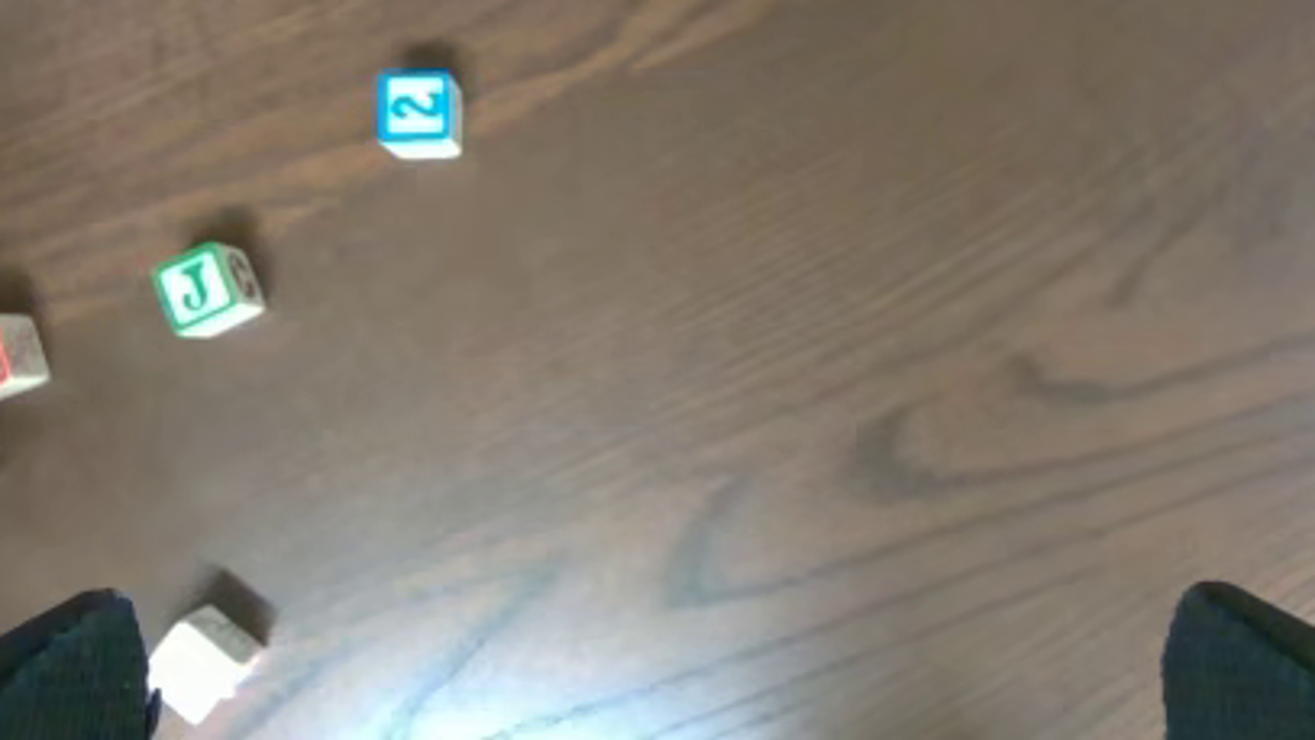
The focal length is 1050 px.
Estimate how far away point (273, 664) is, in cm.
44.5
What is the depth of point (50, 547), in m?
0.450
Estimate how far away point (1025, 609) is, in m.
0.442
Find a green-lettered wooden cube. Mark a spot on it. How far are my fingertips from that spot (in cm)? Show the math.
Where the fingertips would meet: at (637, 668), depth ≈ 9.5 cm
Green-lettered wooden cube: at (208, 285), depth ≈ 42.8 cm
Ahead = object depth - fingertip depth = 42.8 - 9.5 = 33.3 cm
Right of the fingertips ≈ -17.6 cm
Down from the fingertips ≈ -3.4 cm
Total distance = √(ahead² + right² + down²) = √(33.3² + (-17.6)² + (-3.4)²) = 37.8 cm
